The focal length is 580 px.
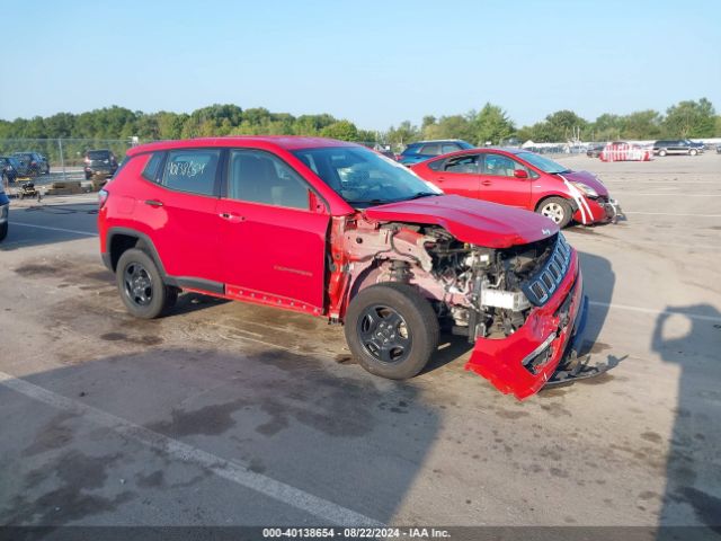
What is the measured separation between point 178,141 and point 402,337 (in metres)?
3.20

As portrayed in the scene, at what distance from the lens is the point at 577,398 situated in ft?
14.0

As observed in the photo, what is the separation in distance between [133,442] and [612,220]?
33.7 feet

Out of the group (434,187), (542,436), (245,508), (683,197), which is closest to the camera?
(245,508)

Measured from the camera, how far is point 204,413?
163 inches

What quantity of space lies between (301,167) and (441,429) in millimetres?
2497

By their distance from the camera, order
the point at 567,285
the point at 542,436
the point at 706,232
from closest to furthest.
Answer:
the point at 542,436, the point at 567,285, the point at 706,232

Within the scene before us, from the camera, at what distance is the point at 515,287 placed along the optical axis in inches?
167

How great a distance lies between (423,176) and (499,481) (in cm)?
964

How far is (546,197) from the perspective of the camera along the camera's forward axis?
11188 millimetres

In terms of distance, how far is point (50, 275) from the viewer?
8586 millimetres

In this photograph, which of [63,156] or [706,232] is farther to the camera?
[63,156]

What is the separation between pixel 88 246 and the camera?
1087cm

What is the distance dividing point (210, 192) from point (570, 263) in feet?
10.9

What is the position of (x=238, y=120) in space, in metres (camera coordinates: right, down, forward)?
(-15.14, -18.63, 72.00)

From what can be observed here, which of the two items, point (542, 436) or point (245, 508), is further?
point (542, 436)

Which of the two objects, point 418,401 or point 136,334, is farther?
point 136,334

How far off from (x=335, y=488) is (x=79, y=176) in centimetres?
3297

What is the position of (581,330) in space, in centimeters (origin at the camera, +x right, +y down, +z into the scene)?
(182, 50, 478)

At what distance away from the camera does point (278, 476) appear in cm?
335

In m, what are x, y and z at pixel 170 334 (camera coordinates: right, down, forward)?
(-1.91, 0.64, 5.84)

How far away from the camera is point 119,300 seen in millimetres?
7195

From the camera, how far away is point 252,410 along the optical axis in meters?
4.16
